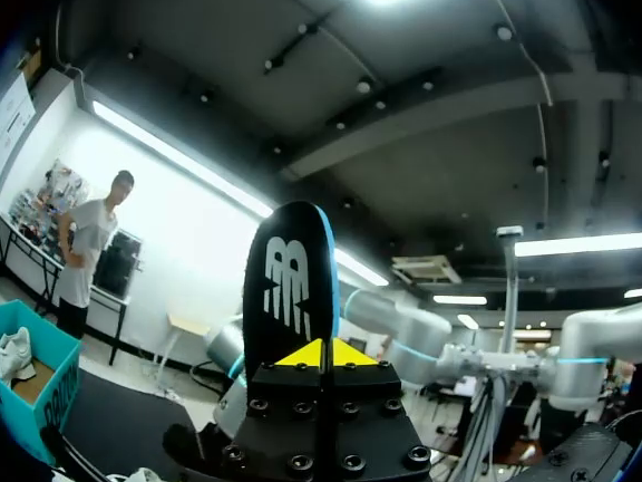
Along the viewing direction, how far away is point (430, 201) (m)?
3.11

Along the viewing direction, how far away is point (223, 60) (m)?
1.87

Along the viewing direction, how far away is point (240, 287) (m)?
3.07

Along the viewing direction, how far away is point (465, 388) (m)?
2.25

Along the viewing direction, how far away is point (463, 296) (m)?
4.35

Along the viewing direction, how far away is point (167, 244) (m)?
2.47

